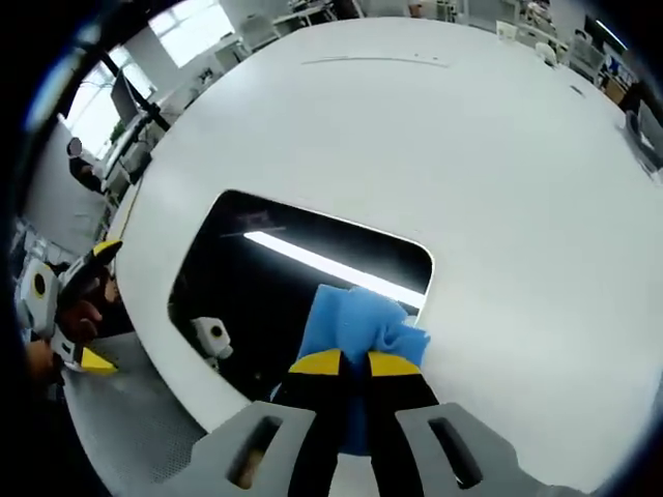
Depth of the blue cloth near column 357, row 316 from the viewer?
Roughly 10.9 centimetres.
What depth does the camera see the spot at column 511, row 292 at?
Roughly 12.2 centimetres.
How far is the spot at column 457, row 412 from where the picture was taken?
Roughly 5.0 centimetres.
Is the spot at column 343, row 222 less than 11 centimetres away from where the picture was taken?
No.
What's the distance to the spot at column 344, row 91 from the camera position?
Roughly 24.6 centimetres.
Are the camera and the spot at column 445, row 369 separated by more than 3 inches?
Yes.
